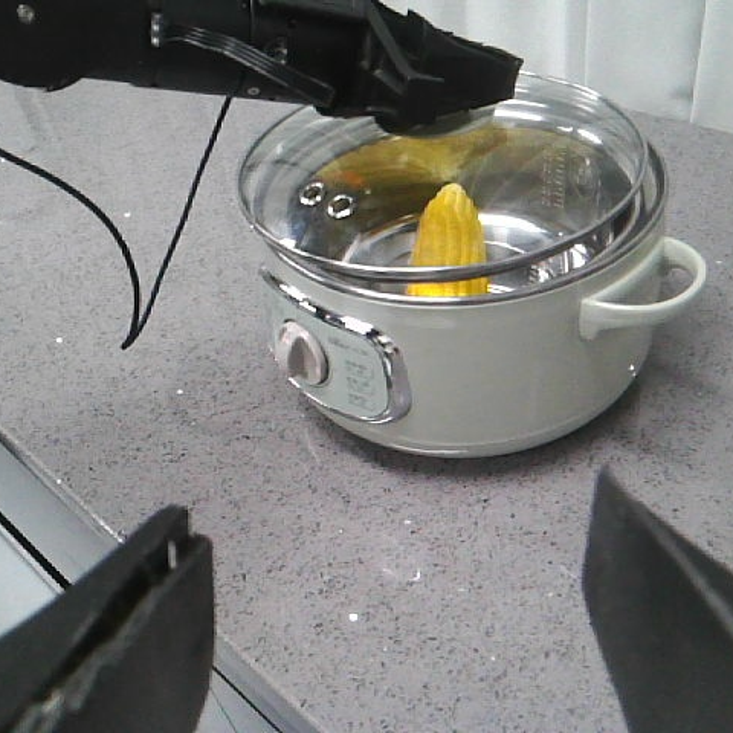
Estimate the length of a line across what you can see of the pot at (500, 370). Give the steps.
Real span ≈ 22.1 cm
Edges: (268, 303), (674, 239)
Apparent span = sqrt((674 - 268)^2 + (303 - 239)^2) = 411 px
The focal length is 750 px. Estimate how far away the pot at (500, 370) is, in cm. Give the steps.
Distance = focal length * real span / apparent span = 750 * 22.1 / 411 = 40.3 cm
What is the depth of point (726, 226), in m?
0.61
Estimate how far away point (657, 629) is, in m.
0.09
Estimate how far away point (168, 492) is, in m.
0.46
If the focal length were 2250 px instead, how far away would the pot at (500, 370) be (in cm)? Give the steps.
Distance = focal length * real span / apparent span = 2250 * 22.1 / 411 = 121.0 cm
